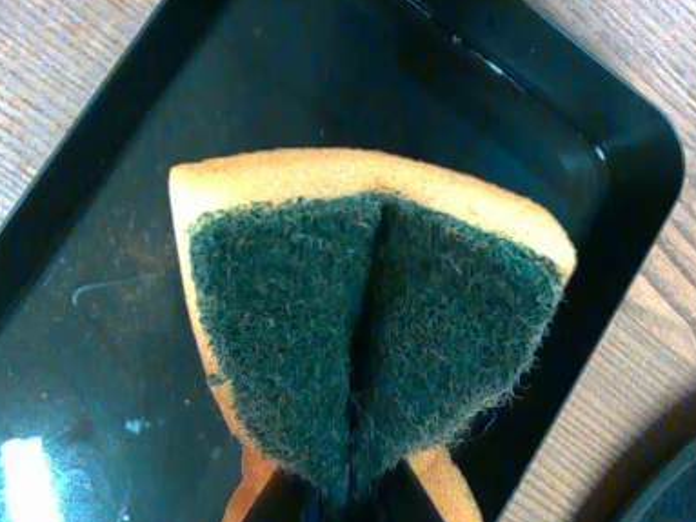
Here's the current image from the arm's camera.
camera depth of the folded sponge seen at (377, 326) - 7.6 cm
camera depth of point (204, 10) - 21.3 cm
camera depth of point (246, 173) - 7.4 cm
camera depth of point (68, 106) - 21.2 cm
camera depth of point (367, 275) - 7.6 cm
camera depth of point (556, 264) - 7.4 cm
